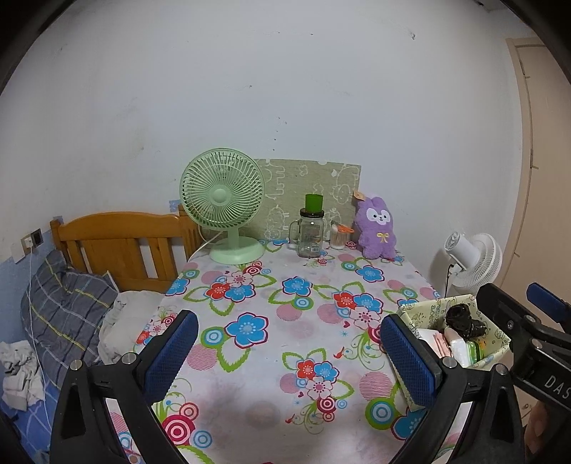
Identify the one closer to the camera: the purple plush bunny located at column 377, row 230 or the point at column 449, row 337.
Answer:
the point at column 449, row 337
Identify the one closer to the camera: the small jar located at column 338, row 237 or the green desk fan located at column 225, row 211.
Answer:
the green desk fan
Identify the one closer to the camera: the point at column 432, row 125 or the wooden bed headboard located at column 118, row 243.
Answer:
the point at column 432, row 125
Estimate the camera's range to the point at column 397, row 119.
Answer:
24.4in
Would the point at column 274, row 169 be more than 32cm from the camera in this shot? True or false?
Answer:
true
